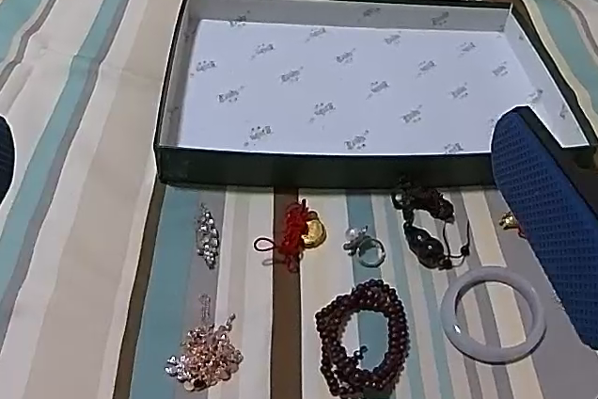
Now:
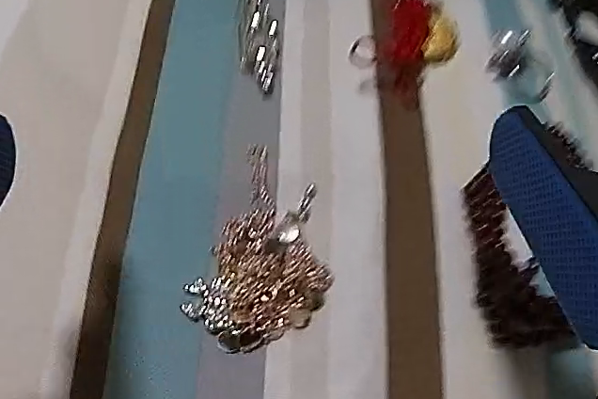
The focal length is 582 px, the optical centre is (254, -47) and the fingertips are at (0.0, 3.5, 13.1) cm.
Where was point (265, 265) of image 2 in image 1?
[207, 348]
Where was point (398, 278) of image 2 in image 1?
[277, 360]
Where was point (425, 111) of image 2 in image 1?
[301, 274]
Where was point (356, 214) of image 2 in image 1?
[256, 329]
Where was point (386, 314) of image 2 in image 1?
[270, 379]
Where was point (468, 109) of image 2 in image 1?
[327, 273]
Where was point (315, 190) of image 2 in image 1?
[235, 316]
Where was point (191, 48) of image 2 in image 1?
[168, 244]
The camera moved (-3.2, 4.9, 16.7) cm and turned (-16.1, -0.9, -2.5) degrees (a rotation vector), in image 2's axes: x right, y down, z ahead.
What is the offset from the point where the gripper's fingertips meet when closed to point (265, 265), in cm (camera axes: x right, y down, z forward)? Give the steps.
In image 1: (207, 348)
Lens distortion: too large to triangulate
Depth ≈ 14.5 cm
Right of the camera ≈ 0.3 cm
Down from the camera ≈ 8.7 cm
Offset = (right, down, depth) − fingertips = (0.3, 8.7, 14.5) − (0.0, 3.5, 13.1) = (0.3, 5.2, 1.4) cm
Between the fingers? no
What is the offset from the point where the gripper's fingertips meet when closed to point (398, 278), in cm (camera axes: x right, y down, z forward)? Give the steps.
In image 1: (277, 360)
Lens distortion: too large to triangulate
Depth ≈ 14.5 cm
Right of the camera ≈ 4.1 cm
Down from the camera ≈ 9.3 cm
Offset = (right, down, depth) − fingertips = (4.1, 9.3, 14.5) − (0.0, 3.5, 13.1) = (4.1, 5.8, 1.4) cm
Between the fingers? no
